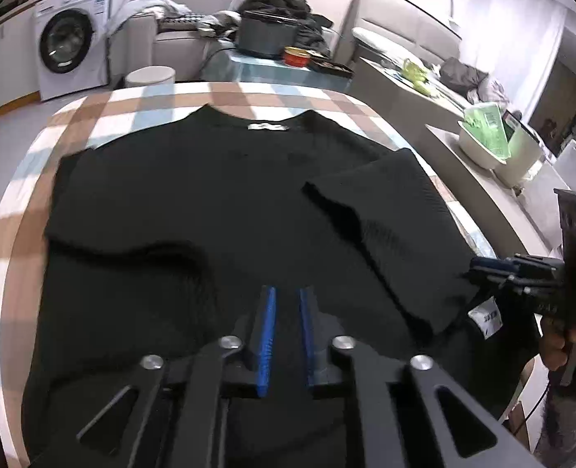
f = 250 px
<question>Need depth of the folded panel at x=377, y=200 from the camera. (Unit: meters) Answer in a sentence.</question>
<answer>I'd estimate 0.306 m.</answer>
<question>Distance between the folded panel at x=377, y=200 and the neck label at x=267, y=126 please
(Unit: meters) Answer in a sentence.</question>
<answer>I get 0.209 m.</answer>
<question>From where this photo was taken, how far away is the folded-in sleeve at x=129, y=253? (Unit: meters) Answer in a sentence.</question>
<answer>I'd say 0.198 m.</answer>
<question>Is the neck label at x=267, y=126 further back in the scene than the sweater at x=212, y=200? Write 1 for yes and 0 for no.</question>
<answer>1</answer>
